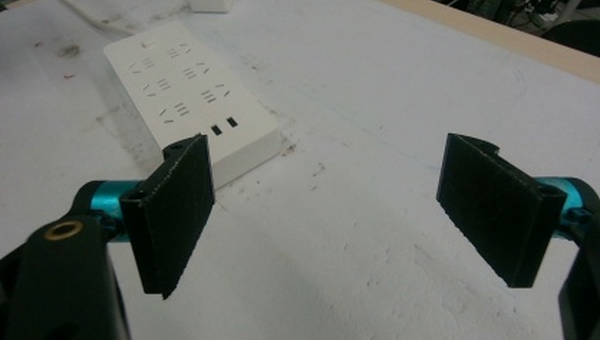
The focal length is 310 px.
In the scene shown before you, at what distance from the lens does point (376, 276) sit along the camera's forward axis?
20.0 cm

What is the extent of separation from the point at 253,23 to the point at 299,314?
1.142 feet

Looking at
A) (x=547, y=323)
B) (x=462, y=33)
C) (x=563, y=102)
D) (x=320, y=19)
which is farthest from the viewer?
(x=320, y=19)

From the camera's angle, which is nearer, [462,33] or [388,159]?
[388,159]

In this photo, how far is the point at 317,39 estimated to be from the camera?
0.367m

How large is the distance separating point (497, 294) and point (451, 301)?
0.029 meters

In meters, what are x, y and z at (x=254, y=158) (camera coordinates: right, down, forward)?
(-0.036, -0.009, 0.248)

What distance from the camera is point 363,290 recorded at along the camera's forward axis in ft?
0.640

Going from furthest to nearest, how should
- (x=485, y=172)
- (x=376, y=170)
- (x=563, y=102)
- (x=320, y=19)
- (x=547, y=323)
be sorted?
(x=320, y=19), (x=563, y=102), (x=376, y=170), (x=547, y=323), (x=485, y=172)

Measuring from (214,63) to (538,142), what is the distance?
0.966ft

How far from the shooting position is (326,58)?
343mm

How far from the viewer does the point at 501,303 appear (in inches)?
7.33

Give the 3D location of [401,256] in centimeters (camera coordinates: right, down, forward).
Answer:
(6.7, 5.7, 20.7)

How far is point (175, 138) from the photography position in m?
0.242

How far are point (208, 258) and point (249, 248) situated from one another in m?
0.028

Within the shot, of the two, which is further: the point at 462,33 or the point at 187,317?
the point at 462,33

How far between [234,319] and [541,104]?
0.319 m

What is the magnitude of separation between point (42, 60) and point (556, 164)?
1.768 ft

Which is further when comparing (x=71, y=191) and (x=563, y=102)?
(x=563, y=102)

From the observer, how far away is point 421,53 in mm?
340

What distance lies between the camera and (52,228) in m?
0.067

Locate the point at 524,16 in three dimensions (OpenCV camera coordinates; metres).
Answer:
(1.122, -0.768, 1.543)

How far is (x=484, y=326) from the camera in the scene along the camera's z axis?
7.06 inches
